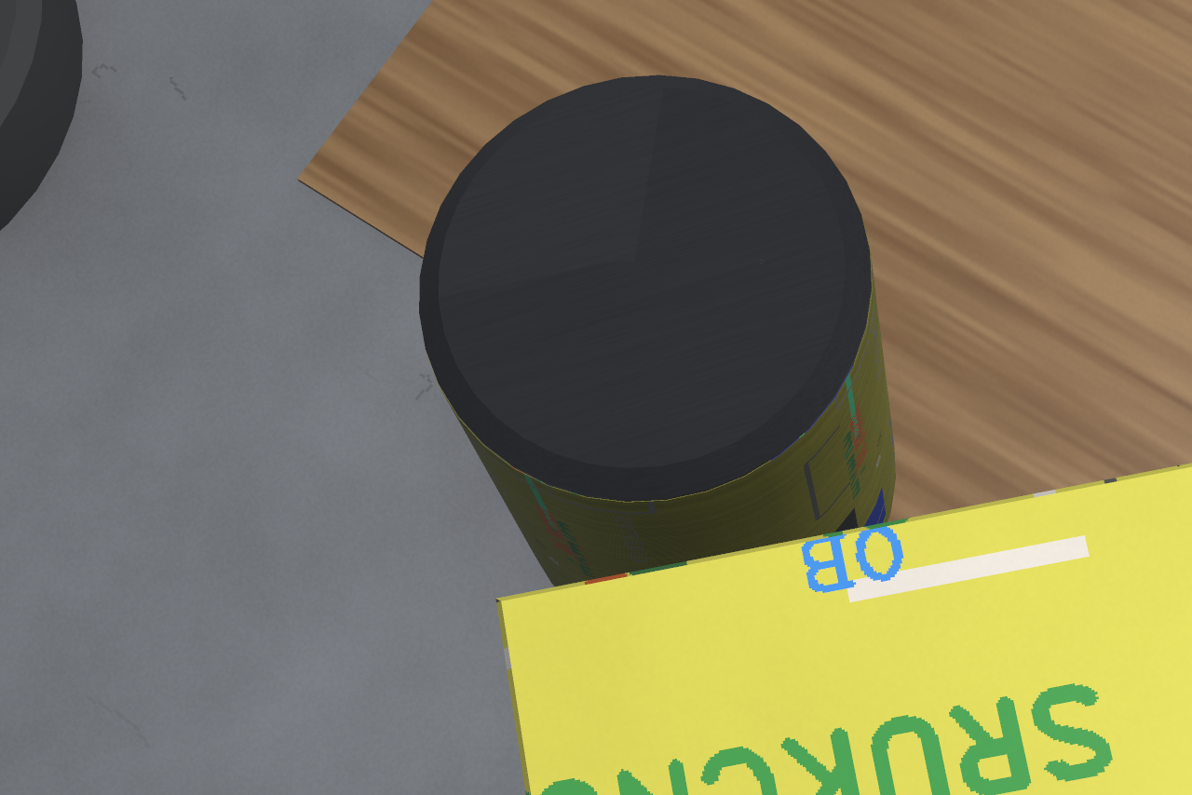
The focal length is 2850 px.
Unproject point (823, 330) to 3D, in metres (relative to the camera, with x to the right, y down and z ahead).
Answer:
(0.036, -0.011, 0.451)

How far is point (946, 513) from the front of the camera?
1.287ft

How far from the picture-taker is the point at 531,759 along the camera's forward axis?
0.389 m

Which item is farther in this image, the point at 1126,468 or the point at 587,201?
the point at 1126,468

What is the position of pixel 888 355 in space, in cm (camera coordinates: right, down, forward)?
(5.8, -0.8, 56.4)

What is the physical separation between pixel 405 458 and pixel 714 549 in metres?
0.111

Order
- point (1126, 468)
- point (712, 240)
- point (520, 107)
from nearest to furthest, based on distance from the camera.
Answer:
1. point (712, 240)
2. point (1126, 468)
3. point (520, 107)

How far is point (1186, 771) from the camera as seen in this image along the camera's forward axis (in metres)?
0.376

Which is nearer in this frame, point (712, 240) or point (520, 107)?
point (712, 240)

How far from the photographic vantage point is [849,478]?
49.2 cm

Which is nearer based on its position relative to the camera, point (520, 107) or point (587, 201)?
point (587, 201)

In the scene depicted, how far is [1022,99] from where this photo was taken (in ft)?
1.898

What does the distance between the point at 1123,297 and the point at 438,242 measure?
0.161 m

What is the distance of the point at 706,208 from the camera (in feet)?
1.510

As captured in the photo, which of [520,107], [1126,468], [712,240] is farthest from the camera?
[520,107]

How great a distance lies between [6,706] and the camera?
1.861 feet

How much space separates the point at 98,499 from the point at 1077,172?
0.685 ft

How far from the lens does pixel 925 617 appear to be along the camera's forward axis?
38.8cm

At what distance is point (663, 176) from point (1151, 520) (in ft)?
0.369

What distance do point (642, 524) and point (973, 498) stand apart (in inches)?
4.38

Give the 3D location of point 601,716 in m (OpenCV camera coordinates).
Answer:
(0.001, 0.044, 0.389)

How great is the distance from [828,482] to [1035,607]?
98 millimetres

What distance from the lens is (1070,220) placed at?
1.865ft
